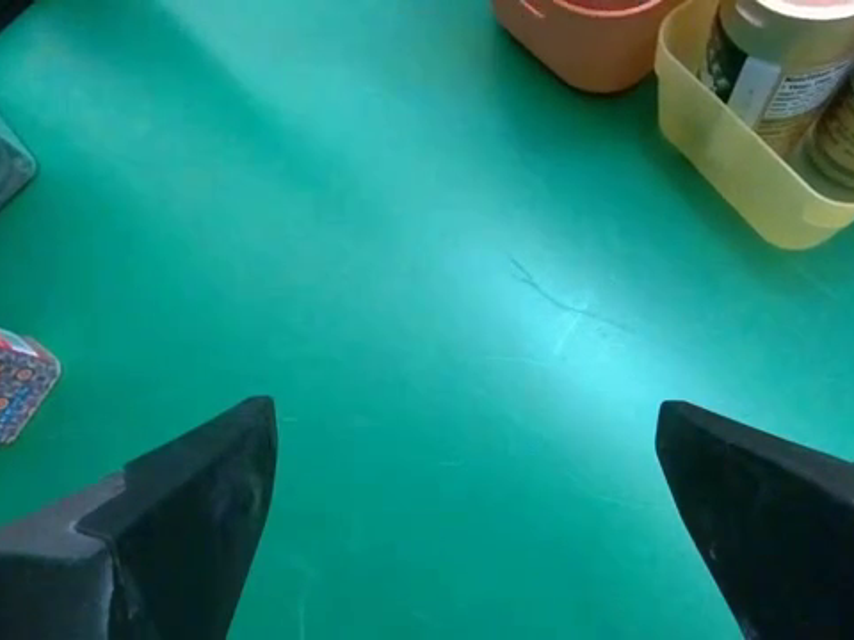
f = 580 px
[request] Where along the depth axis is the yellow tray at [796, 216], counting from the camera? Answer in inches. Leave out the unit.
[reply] 10.0
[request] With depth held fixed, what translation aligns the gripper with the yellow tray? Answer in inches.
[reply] right by 6.2 and up by 0.4
